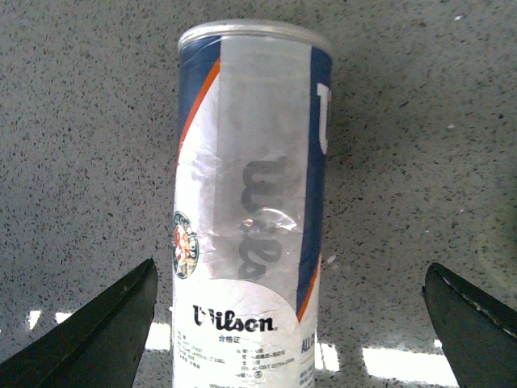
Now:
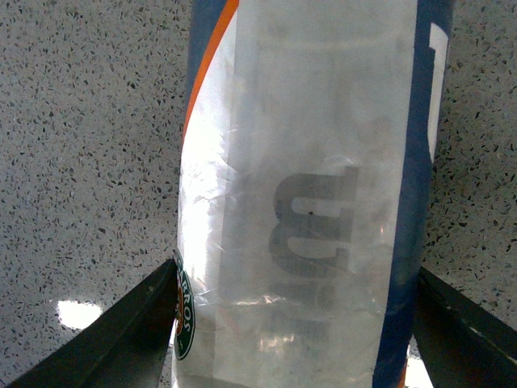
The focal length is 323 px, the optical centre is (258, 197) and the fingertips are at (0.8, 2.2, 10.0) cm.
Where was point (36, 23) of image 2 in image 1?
[57, 61]
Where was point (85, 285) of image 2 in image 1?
[97, 257]
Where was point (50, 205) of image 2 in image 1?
[69, 197]
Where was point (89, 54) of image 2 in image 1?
[98, 85]
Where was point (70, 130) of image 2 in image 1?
[84, 141]
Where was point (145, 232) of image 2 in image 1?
[143, 214]
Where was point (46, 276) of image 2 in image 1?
[66, 251]
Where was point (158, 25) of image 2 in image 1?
[150, 65]
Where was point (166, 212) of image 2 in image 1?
[159, 199]
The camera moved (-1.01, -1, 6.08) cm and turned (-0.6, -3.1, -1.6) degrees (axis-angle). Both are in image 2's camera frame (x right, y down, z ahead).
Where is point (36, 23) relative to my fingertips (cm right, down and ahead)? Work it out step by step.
In image 1: (57, 61)
Lens distortion: small
Corrected for the turn = (57, 61) rotated by (0.6, 3.1, 1.6) degrees = (83, 56)
Shift in x = 83 - 36 = 47 px
Pixels from centre = 83 - 258 = -175 px
Depth = (focal length × move right - pixels from centre × move ahead) / shift = (323 × (-1.01) - (-175) × 6.08) / 47 = (-326.23 - (-1064)) / 47 = 737.77 / 47 = 15.7 cm
Right of the camera ≈ -11.0 cm
Down from the camera ≈ -8.7 cm
From the fingertips = (right, down, depth) - fingertips = (-11.0, -8.7, 15.7) - (0.8, 2.2, 10.0) = (-11.8, -10.9, 5.7) cm
Between the fingers? no
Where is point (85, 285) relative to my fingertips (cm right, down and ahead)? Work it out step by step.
In image 1: (97, 257)
Lens distortion: small
Corrected for the turn = (97, 257) rotated by (0.6, 3.1, 1.6) degrees = (117, 248)
Shift in y = 248 - 285 = -37 px
Pixels from centre = 248 - 197 = 51 px
Depth = (focal length × move down - pixels from centre × move ahead) / shift = (323 × (-1) - 51 × 6.08) / (-37) = (-323 - 310.08) / (-37) = -633.08 / (-37) = 17.1 cm
Right of the camera = (x - centre x) × depth / focal length = (85 - 258) × 17.1 / 323 = -9.2 cm
Down from the camera = (y - centre y) × depth / focal length = (285 - 197) × 17.1 / 323 = 4.7 cm
From the fingertips = (right, down, depth) - fingertips = (-9.2, 4.7, 17.1) - (0.8, 2.2, 10.0) = (-10.0, 2.5, 7.1) cm
Between the fingers? no
